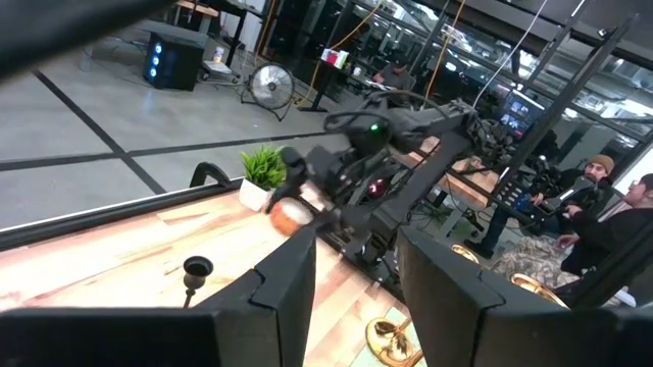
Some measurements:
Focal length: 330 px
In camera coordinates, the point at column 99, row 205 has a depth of 191 cm.
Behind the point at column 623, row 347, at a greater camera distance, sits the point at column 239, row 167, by 304 cm.
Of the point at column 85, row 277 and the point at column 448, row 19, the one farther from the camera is the point at column 448, row 19.
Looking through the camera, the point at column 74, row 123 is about 252 cm away.
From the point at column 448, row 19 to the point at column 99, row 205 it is 454 cm.
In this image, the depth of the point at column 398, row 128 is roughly 53 cm.
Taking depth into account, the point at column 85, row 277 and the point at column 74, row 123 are 265 cm apart.
